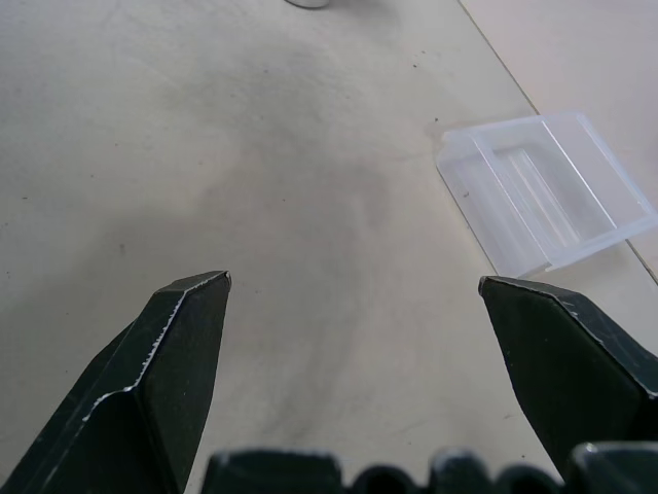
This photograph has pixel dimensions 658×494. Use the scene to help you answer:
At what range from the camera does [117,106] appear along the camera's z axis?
0.752 ft

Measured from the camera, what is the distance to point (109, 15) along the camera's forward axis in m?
0.255

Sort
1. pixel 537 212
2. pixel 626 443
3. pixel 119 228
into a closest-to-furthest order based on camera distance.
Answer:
1. pixel 626 443
2. pixel 119 228
3. pixel 537 212

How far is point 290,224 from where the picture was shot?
229 mm

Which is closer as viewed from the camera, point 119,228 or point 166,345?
point 166,345

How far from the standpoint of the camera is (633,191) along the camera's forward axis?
31.8 centimetres

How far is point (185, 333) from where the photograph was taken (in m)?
0.073

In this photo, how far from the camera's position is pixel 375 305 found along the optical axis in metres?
0.223

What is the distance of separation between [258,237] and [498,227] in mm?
159

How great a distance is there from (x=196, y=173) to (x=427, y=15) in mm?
265

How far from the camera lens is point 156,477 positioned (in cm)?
6.5

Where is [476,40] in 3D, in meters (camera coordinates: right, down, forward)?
(0.138, -0.186, 0.364)

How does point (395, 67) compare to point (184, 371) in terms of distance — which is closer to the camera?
point (184, 371)

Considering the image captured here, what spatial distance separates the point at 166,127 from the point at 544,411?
0.751 ft

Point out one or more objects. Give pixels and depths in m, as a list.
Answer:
- box (544, 189): 0.299 m

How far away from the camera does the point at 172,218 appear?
0.209 meters

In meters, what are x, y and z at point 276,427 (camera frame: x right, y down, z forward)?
(-0.022, 0.081, 0.181)

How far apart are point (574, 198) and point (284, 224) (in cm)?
22.6
